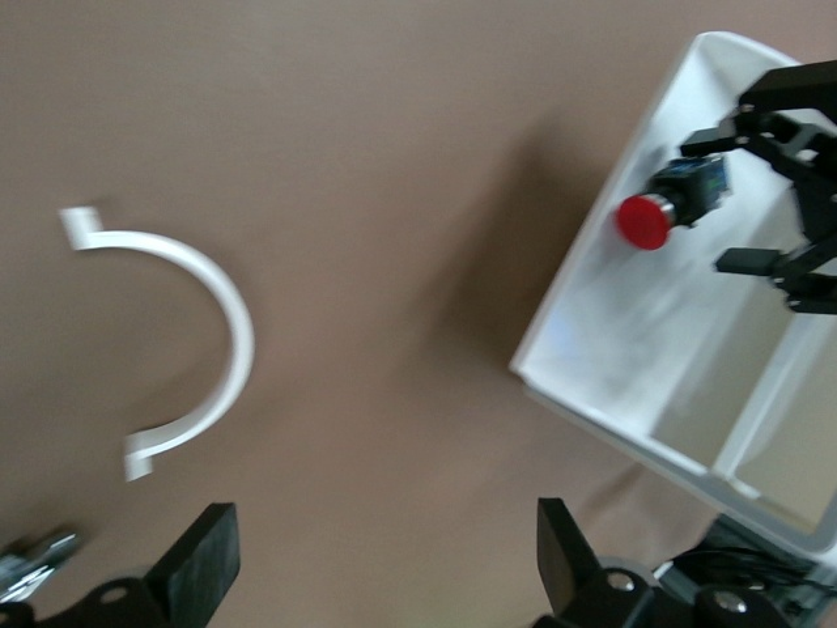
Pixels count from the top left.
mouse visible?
no
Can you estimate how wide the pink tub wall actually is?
pink tub wall not visible
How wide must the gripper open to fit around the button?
roughly 1.7 inches
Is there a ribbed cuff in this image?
no
